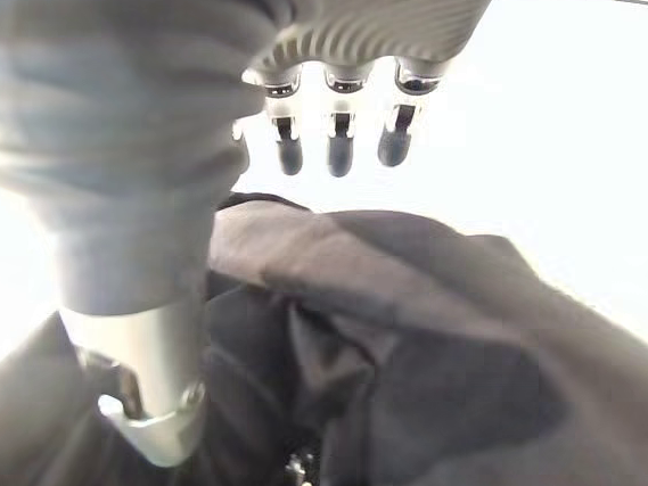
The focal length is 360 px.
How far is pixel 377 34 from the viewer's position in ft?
0.325

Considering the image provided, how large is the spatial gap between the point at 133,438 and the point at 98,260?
46mm

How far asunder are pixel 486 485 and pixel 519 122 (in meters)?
0.663

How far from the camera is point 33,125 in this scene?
0.048m

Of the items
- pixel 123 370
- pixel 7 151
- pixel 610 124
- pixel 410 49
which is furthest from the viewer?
pixel 610 124

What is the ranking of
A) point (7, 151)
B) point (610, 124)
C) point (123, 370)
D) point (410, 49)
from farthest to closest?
point (610, 124)
point (410, 49)
point (123, 370)
point (7, 151)

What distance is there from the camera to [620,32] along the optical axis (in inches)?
22.49

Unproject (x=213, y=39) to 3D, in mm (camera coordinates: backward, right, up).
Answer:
(-56, -17, 31)

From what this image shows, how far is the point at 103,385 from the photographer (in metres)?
0.072

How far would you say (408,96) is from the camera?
0.537 feet

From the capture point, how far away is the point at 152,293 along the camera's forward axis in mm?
66

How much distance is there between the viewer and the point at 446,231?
0.141m

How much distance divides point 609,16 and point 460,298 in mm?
683

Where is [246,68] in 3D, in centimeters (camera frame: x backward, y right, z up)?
(-6.7, -1.4, 3.2)

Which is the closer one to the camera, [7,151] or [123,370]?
[7,151]

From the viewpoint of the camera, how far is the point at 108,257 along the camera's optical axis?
5.9 cm

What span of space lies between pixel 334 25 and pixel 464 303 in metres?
0.098

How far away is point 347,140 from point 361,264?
0.330ft

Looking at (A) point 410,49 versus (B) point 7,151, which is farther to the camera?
(A) point 410,49

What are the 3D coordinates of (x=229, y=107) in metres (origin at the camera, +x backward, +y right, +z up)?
(-0.063, -0.017, 0.024)

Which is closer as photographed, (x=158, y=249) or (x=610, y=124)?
(x=158, y=249)

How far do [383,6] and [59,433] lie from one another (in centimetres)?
12.3

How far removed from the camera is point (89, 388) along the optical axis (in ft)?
0.267
